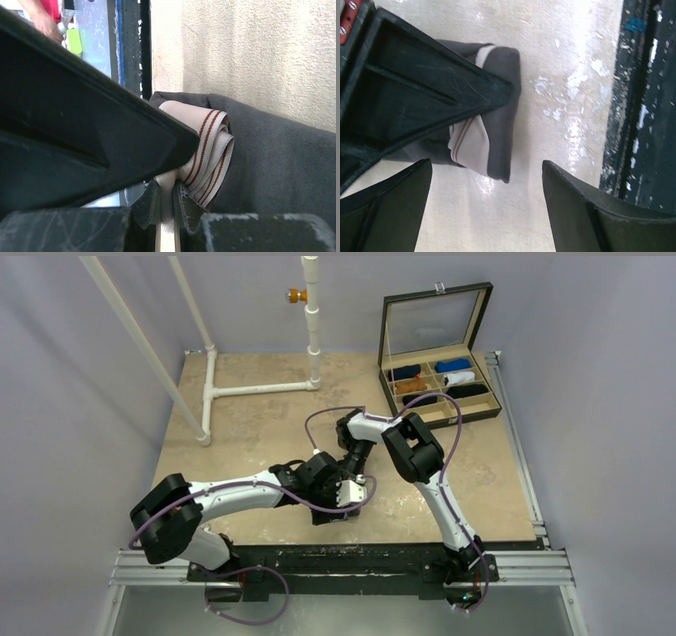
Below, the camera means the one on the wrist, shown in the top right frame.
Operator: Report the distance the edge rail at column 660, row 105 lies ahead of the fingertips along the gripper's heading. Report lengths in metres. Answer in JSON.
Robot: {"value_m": 0.04}
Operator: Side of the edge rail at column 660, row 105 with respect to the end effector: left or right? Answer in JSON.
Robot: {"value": "right"}
